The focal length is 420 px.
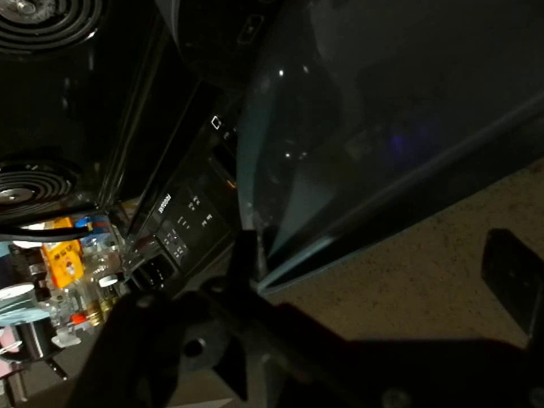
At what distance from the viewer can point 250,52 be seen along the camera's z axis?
267 mm

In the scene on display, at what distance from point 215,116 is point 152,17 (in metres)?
0.17

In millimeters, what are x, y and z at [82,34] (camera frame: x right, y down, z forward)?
(-225, -202, 510)

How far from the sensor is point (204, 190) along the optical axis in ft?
1.89

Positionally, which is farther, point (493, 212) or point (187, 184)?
point (187, 184)

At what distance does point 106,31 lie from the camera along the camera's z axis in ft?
1.72

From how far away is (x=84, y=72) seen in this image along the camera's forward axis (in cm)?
57.5

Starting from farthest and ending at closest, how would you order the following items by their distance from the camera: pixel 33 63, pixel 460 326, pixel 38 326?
1. pixel 38 326
2. pixel 33 63
3. pixel 460 326

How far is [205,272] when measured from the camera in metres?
0.69

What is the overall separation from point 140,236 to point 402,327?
52.4cm

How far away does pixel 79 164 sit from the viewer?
793 mm

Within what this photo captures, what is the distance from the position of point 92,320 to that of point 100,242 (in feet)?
0.64

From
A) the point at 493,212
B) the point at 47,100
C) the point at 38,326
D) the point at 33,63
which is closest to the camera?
the point at 493,212

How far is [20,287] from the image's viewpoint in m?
1.02

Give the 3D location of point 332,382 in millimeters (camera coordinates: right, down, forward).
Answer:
(11, 31, 72)

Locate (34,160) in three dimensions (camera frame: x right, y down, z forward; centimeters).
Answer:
(-39.7, -7.3, 72.3)

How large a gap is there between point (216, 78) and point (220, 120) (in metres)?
0.20

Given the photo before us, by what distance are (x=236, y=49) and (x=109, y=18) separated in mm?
325

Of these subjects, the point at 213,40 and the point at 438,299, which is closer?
the point at 213,40

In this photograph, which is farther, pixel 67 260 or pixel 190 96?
pixel 67 260

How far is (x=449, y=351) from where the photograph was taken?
9.0cm

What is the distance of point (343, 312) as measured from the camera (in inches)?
23.74

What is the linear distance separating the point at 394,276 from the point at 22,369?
1672 millimetres
